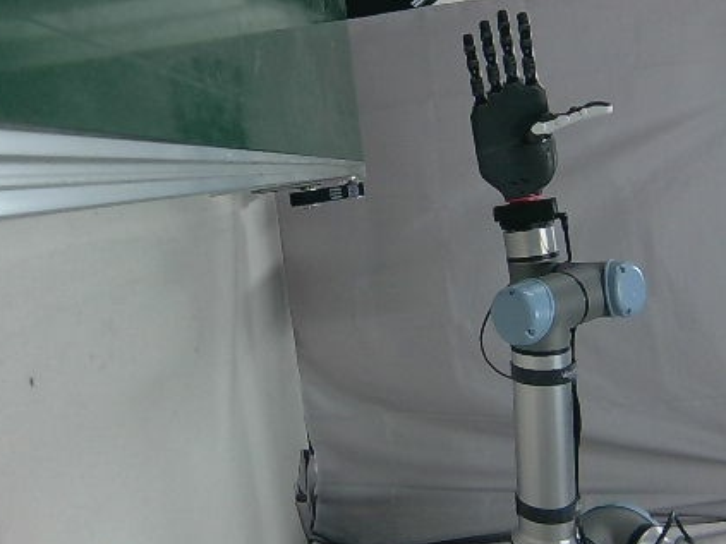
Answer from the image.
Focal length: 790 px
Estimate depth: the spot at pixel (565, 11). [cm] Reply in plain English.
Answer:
Looking through the camera, the spot at pixel (565, 11) is about 139.5 centimetres away.
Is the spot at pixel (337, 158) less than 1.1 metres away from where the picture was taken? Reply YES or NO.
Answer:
YES
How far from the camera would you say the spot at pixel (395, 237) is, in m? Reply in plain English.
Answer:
The estimated depth of the spot at pixel (395, 237) from the camera is 1.475 metres.
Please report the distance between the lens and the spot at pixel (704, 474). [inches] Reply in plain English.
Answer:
The range from the camera to the spot at pixel (704, 474) is 58.8 inches.
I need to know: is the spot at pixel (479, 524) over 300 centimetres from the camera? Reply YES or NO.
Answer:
NO
